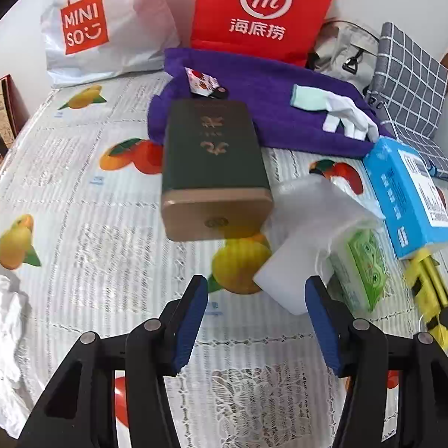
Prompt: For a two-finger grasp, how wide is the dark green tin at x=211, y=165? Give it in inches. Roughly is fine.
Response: 3 inches

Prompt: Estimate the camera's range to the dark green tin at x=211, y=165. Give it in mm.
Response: 158 millimetres

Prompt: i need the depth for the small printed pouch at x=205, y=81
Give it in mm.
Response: 288 millimetres

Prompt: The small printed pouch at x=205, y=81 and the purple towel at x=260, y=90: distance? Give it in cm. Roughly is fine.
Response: 9 centimetres

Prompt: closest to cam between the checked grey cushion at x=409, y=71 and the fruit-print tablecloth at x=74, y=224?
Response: the fruit-print tablecloth

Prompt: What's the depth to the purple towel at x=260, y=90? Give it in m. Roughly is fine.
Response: 0.33 metres

